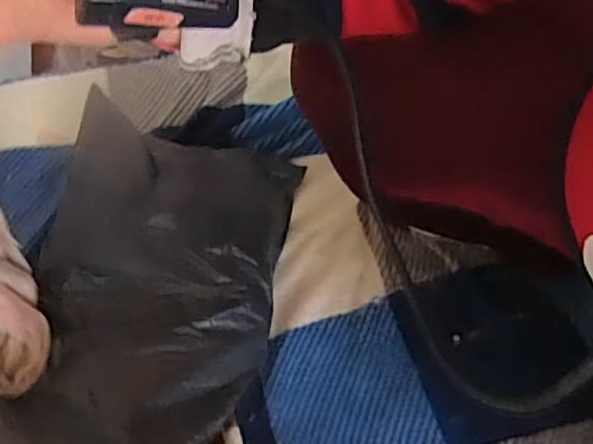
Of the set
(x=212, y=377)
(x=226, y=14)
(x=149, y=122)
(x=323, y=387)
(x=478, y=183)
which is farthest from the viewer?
(x=149, y=122)

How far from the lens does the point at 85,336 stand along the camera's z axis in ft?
1.575

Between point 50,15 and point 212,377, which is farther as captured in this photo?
point 212,377

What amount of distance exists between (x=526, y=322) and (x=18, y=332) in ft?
1.450

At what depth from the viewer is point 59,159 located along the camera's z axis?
1.978 feet

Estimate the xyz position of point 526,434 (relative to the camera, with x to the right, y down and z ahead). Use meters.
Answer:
(0.186, 0.177, 0.581)

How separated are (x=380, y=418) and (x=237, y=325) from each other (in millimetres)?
156

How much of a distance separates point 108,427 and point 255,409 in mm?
150

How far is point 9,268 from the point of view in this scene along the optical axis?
1.414 feet

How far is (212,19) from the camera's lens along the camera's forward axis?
262 mm

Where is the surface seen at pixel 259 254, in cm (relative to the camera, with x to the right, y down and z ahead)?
(-3.6, 2.9, 56.7)

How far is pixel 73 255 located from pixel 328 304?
24.0cm

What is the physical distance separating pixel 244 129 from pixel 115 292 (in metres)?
0.218

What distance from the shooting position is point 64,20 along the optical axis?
0.271m

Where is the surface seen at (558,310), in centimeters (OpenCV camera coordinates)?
(22.8, 7.7, 62.1)

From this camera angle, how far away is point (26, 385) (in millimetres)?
471

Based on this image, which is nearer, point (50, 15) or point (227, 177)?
point (50, 15)

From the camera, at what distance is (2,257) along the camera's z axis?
43.0cm

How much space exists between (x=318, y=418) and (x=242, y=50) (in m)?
0.363

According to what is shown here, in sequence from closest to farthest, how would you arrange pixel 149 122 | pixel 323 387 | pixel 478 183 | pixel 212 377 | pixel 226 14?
pixel 226 14 → pixel 478 183 → pixel 212 377 → pixel 323 387 → pixel 149 122

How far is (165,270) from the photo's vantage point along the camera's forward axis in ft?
1.673

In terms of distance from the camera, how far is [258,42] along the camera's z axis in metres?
0.306

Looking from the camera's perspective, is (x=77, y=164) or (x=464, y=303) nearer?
(x=77, y=164)
